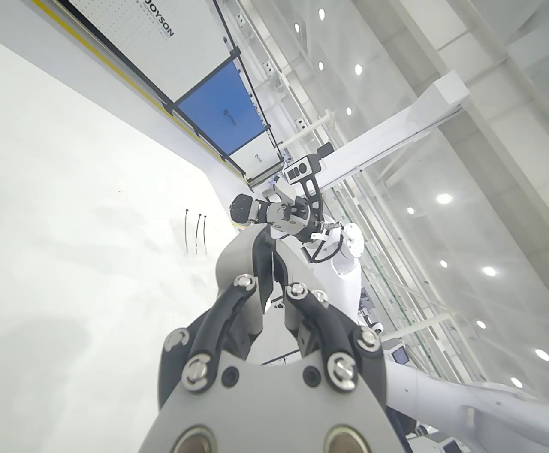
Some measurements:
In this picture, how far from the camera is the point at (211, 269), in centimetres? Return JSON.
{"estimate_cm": 48.6}
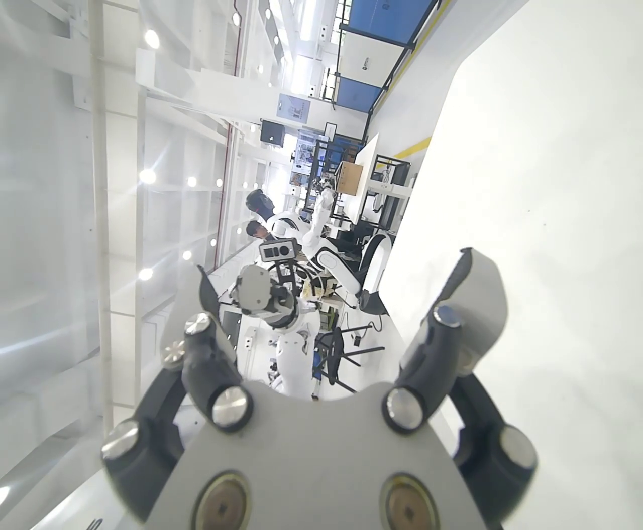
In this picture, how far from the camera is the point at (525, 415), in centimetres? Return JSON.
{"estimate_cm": 21.5}
